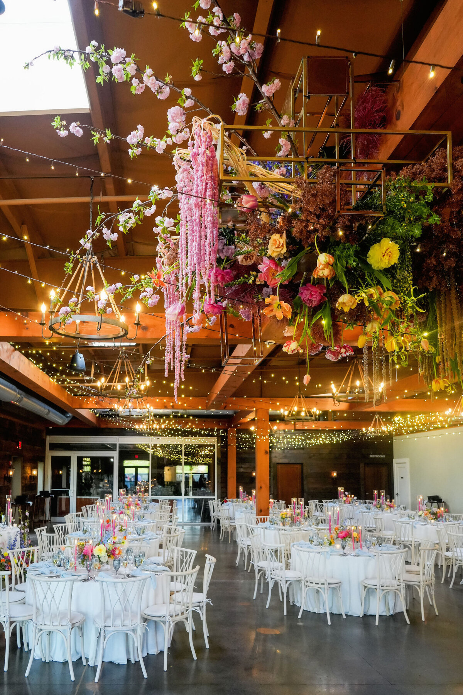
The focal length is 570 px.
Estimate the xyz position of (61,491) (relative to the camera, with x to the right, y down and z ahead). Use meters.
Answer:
(-5.67, 4.82, 19.11)

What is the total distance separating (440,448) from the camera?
16344 mm

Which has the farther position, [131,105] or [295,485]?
[295,485]

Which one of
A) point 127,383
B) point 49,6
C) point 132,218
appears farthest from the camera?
point 127,383

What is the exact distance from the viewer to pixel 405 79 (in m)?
2.51

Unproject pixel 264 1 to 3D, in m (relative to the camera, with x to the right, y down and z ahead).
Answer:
(0.16, -1.62, 2.68)

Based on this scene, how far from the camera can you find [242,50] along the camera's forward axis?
220 centimetres

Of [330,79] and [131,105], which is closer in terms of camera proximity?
[330,79]

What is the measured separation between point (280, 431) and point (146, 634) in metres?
14.1

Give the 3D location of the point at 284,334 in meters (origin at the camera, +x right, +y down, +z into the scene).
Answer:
(0.22, -0.06, 2.43)

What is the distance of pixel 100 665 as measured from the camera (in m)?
5.07

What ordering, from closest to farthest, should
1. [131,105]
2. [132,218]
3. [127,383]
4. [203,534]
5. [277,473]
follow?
[132,218] < [131,105] < [127,383] < [203,534] < [277,473]

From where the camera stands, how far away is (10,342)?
7.54 metres

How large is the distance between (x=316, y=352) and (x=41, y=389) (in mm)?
8787

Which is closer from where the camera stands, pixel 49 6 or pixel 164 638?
pixel 49 6

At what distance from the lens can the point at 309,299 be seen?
2.00 m

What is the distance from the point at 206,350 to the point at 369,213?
912cm

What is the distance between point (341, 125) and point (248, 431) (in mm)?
17163

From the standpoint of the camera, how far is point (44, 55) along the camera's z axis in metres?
3.33

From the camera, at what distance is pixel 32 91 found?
12.9ft

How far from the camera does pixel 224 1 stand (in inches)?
119

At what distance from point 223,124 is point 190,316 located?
1102 millimetres

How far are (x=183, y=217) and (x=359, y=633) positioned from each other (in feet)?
19.6
